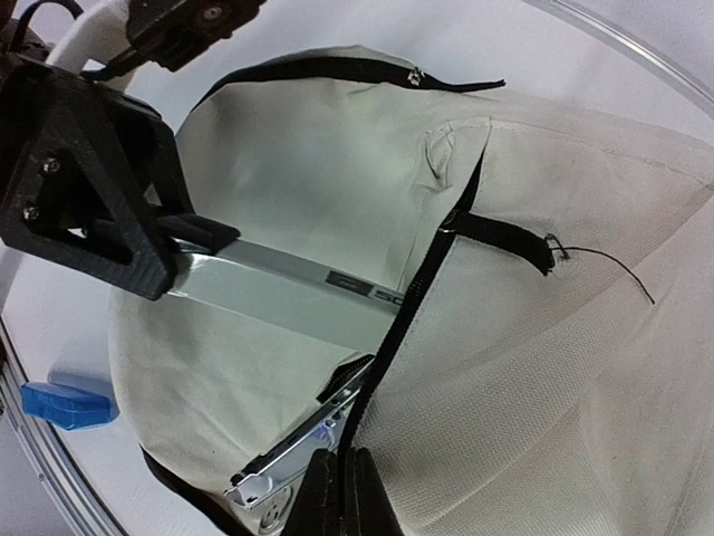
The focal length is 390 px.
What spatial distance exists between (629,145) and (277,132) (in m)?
0.248

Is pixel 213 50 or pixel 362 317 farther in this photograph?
pixel 213 50

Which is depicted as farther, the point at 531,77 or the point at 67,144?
the point at 531,77

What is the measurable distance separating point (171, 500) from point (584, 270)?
0.411 metres

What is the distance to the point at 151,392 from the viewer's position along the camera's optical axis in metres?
0.215

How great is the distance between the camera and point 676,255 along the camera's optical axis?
197 millimetres

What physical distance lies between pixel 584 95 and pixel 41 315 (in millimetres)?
654

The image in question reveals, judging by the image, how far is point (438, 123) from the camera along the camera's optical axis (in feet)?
0.705

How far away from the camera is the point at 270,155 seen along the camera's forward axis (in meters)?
0.233

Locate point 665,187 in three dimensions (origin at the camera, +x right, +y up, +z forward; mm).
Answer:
(223, 58, 203)

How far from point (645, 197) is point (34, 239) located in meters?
0.334

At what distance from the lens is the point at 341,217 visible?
225mm

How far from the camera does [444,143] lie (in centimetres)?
21.3

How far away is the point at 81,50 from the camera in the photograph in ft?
0.384

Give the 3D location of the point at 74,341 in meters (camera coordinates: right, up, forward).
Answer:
(-0.327, -0.086, 0.372)

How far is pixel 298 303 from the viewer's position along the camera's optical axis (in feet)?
0.423

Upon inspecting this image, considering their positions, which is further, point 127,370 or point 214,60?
point 214,60

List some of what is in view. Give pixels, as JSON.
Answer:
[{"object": "bag", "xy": [536, 391]}]
